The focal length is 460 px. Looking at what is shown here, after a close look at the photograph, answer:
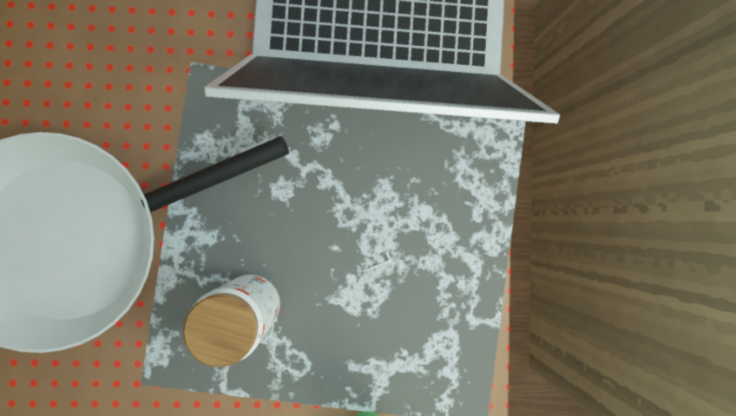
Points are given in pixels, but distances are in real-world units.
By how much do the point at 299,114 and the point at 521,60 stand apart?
3.005 ft

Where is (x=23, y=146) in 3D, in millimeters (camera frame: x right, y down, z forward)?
(-385, -69, 511)

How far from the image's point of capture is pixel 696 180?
0.67m

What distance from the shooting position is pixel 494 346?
56.6 centimetres

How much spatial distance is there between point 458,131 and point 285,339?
33.3 centimetres

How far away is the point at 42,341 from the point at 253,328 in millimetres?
275

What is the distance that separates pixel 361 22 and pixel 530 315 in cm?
96.8

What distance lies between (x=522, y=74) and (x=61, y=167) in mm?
1119

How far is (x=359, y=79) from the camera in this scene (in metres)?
0.46

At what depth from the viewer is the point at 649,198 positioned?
770mm

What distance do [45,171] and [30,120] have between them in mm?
64

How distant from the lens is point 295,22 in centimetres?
55.4

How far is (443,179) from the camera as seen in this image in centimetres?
56.9

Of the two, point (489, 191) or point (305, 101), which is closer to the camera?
point (305, 101)

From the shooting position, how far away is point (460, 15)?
564mm

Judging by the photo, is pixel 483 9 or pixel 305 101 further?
pixel 483 9

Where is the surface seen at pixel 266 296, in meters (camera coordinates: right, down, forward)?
(-0.108, 0.095, 0.487)

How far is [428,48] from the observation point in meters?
0.56

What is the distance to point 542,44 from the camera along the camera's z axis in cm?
121.5

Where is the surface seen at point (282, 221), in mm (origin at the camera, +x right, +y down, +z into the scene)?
(-104, 16, 557)
